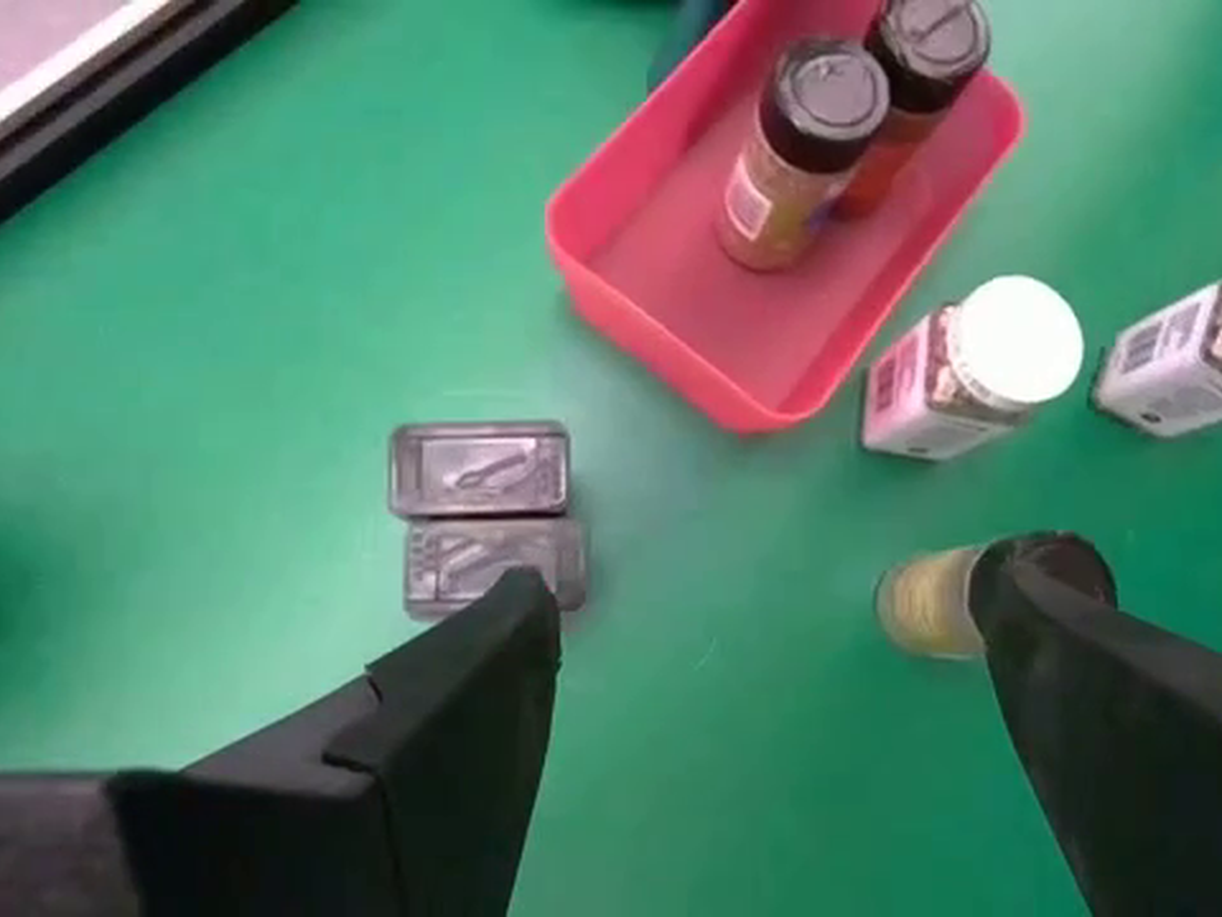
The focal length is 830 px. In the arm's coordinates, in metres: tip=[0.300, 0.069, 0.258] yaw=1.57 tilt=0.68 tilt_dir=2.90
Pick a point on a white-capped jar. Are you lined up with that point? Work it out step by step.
White-capped jar: pixel (983, 360)
Going straight down, the gripper lands at: (606, 693)
Error right in the picture ~ 0.113 m
Error up in the picture ~ 0.104 m
Picture right, in the arm's axes = (cos(yaw), sin(yaw)) = (cos(1.57), sin(1.57)) = (0.001, 1.000)
Picture up, in the arm's axes = (-sin(yaw), cos(yaw)) = (-1.000, 0.001)
Move = error right * picture right + error up * picture up = 0.113 * (0.001, 1.000) + 0.104 * (-1.000, 0.001) = (-0.104, 0.113) m
Target = tip + move = (0.300, 0.069) + (-0.104, 0.113) = (0.196, 0.182) m
Length of the move = sqrt((-0.104)**2 + 0.113**2) = 0.154 m
Lined up (within 0.02 m)? 0.154 >= 0.02, so no
